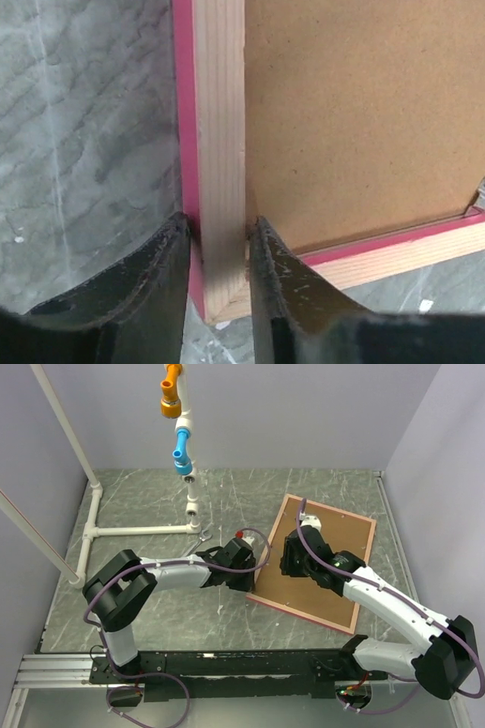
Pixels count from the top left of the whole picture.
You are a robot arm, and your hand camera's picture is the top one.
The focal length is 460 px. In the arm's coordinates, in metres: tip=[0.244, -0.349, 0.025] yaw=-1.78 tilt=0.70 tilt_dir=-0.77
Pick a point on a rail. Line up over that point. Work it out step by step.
Rail: pixel (221, 70)
Spot straight below the gripper: (221, 222)
Error right in the picture ≈ -0.002 m
Error up in the picture ≈ 0.050 m
Picture right, in the arm's axes = (cos(yaw), sin(yaw)) = (cos(-1.78), sin(-1.78)) = (-0.208, -0.978)
Picture up, in the arm's axes = (-sin(yaw), cos(yaw)) = (0.978, -0.208)
Move = error right · picture right + error up · picture up = -0.002 · (-0.208, -0.978) + 0.050 · (0.978, -0.208) = (0.049, -0.008) m
New position = tip + move = (0.244, -0.349) + (0.049, -0.008) = (0.293, -0.357) m
Length of the move = √(0.049² + (-0.008)²) = 0.050 m
Lined up already (within 0.02 m)? 0.050 ≥ 0.02, so no
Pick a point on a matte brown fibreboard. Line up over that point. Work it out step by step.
Matte brown fibreboard: pixel (451, 59)
Spot straight below the gripper: (221, 222)
Error right in the picture ≈ 0.087 m
Error up in the picture ≈ 0.050 m
Picture right, in the arm's axes = (cos(yaw), sin(yaw)) = (cos(-1.78), sin(-1.78)) = (-0.208, -0.978)
Picture up, in the arm's axes = (-sin(yaw), cos(yaw)) = (0.978, -0.208)
Move = error right · picture right + error up · picture up = 0.087 · (-0.208, -0.978) + 0.050 · (0.978, -0.208) = (0.031, -0.095) m
New position = tip + move = (0.244, -0.349) + (0.031, -0.095) = (0.275, -0.444) m
Length of the move = √(0.031² + (-0.095)²) = 0.100 m
Lined up already (within 0.02 m)? 0.100 ≥ 0.02, so no
